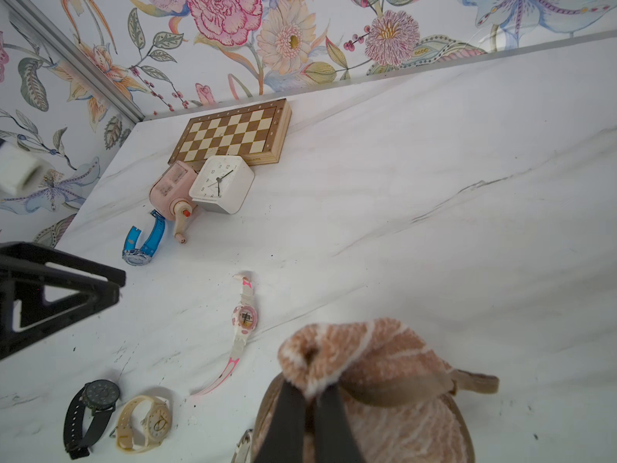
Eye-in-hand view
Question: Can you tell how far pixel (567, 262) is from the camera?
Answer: 25 cm

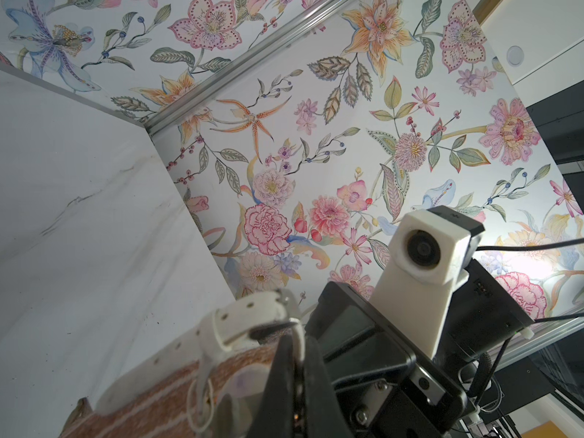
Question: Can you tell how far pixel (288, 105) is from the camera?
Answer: 72 cm

